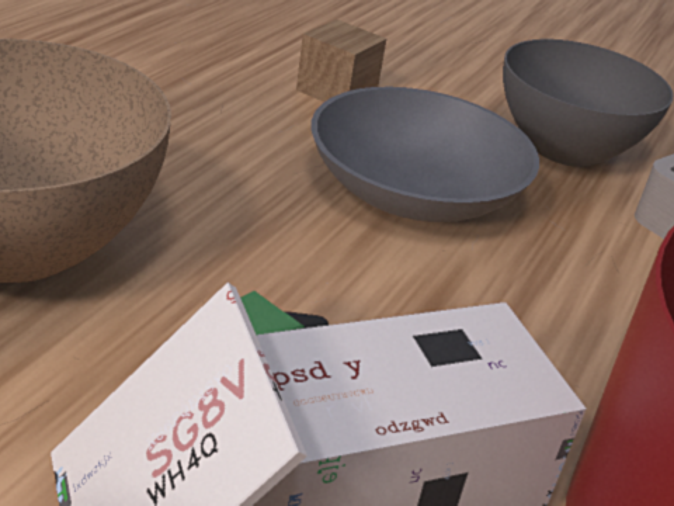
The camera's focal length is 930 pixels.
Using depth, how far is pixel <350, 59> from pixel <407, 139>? approx. 5.9 centimetres
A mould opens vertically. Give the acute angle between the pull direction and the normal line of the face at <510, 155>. approx. 57°
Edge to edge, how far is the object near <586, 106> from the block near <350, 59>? approx. 7.1 centimetres
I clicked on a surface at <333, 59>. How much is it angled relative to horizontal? approx. 90°
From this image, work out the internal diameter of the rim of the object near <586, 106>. approx. 9.3 centimetres
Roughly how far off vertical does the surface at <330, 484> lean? approx. 0°
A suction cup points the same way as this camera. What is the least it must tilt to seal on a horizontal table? approx. 55°
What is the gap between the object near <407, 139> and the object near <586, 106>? approx. 1.5 centimetres
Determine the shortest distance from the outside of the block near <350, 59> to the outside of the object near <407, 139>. approx. 2.9 centimetres
